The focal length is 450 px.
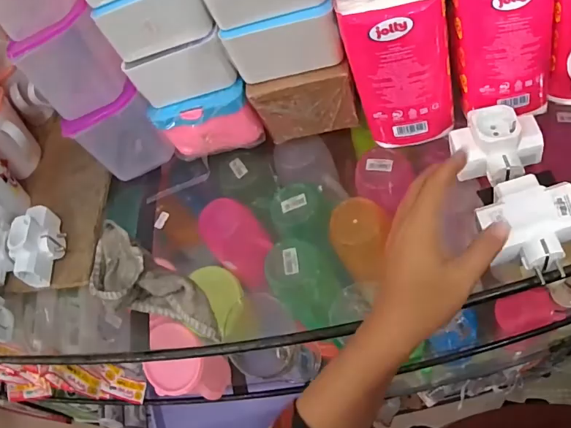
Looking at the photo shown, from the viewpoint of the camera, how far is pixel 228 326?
0.548m

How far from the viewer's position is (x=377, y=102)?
1.377ft

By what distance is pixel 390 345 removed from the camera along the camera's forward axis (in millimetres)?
288

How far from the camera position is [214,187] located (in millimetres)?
592

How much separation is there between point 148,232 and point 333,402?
0.299 m

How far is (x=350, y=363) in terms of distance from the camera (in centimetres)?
30.5

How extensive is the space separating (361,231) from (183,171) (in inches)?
10.21

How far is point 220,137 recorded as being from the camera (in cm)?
49.8

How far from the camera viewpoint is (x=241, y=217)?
53.9 centimetres

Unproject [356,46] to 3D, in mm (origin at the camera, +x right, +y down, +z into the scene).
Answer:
(58, -145, 369)

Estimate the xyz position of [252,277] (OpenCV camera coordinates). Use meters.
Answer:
(-0.045, 0.080, 0.568)

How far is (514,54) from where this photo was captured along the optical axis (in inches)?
14.10

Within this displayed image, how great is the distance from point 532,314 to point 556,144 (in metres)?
0.302

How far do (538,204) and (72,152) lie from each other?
604mm

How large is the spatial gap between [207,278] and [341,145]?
0.258m

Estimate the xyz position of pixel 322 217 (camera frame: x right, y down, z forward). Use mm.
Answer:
(42, 4, 509)

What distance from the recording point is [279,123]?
1.610 feet
